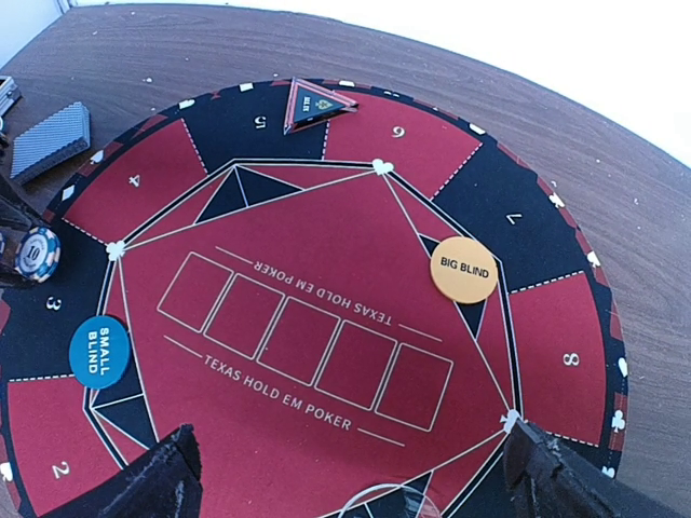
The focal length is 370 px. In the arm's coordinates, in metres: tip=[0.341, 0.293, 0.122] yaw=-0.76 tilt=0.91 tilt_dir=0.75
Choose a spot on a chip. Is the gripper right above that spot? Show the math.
Chip: pixel (37, 259)
Going straight down, the gripper lands at: (343, 444)
Offset right in the image: about -0.209 m
Offset up in the image: about 0.092 m
Image right, in the arm's axes = (cos(yaw), sin(yaw)) = (cos(-0.76), sin(-0.76)) = (0.725, -0.689)
Image up, in the arm's axes = (-sin(yaw), cos(yaw)) = (0.689, 0.725)
Move = offset right * image right + offset up * image up = -0.209 * (0.725, -0.689) + 0.092 * (0.689, 0.725) = (-0.088, 0.211) m
Target = tip + move = (0.341, 0.293) + (-0.088, 0.211) = (0.253, 0.504) m
Length of the move = sqrt((-0.088)^2 + 0.211^2) = 0.229 m
Lined up (within 0.02 m)? 0.229 >= 0.02, so no
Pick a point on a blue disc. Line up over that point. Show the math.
Blue disc: pixel (99, 345)
Going straight down, the gripper lands at: (343, 444)
Offset right in the image: about -0.157 m
Offset up in the image: about 0.046 m
Image right, in the arm's axes = (cos(yaw), sin(yaw)) = (cos(-0.76), sin(-0.76)) = (0.725, -0.689)
Image up, in the arm's axes = (-sin(yaw), cos(yaw)) = (0.689, 0.725)
Move = offset right * image right + offset up * image up = -0.157 * (0.725, -0.689) + 0.046 * (0.689, 0.725) = (-0.082, 0.142) m
Target = tip + move = (0.341, 0.293) + (-0.082, 0.142) = (0.259, 0.435) m
Length of the move = sqrt((-0.082)^2 + 0.142^2) = 0.164 m
Lined up before the move (within 0.02 m)? 0.164 >= 0.02, so no
